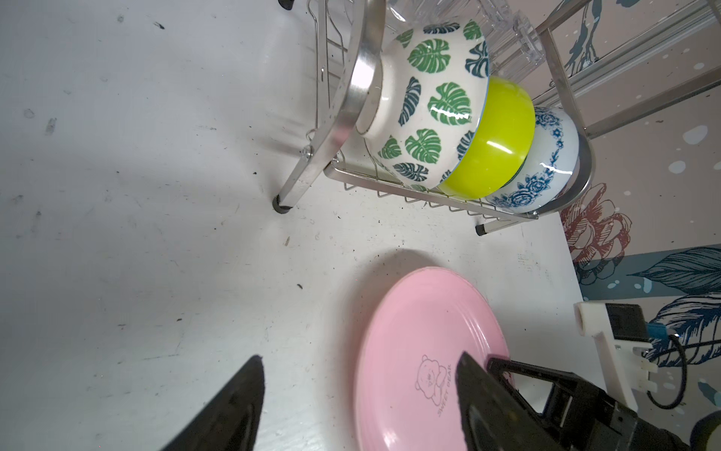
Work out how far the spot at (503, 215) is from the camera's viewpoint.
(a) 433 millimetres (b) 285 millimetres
b
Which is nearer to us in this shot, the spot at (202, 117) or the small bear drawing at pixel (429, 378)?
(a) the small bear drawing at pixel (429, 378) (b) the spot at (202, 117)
b
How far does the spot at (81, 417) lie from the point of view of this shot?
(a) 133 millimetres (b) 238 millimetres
a
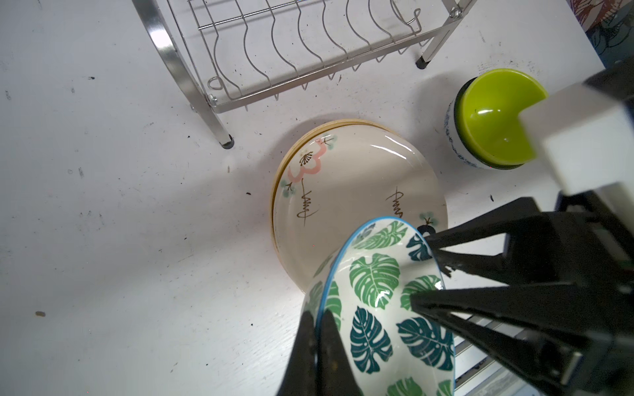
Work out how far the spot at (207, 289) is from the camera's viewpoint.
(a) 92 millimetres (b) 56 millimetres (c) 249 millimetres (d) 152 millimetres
c
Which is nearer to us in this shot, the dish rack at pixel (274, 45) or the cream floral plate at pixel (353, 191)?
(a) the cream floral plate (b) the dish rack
a
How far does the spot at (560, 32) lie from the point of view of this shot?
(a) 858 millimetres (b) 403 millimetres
b
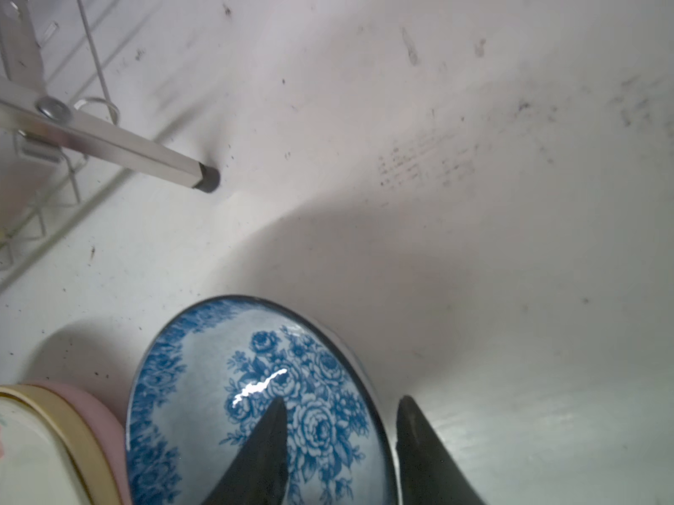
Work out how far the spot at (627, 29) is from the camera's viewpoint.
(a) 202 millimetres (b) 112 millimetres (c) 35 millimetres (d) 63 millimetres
b
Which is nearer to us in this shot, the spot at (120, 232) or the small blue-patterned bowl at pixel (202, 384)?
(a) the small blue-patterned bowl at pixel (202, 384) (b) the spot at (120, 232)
a
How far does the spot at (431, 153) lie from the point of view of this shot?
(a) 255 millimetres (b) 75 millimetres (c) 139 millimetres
c
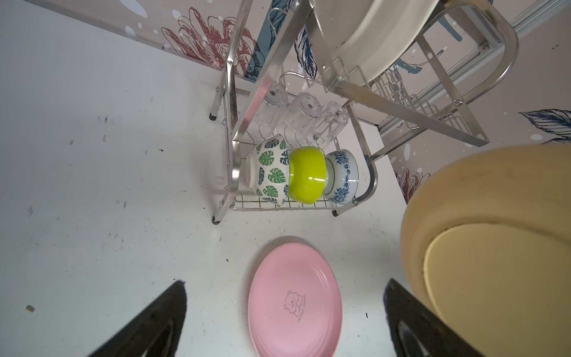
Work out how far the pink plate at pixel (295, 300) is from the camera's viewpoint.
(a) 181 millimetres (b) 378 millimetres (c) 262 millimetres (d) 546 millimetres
b
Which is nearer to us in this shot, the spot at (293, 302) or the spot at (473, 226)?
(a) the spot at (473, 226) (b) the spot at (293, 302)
a
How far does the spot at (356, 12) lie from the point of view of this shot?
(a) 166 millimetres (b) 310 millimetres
a
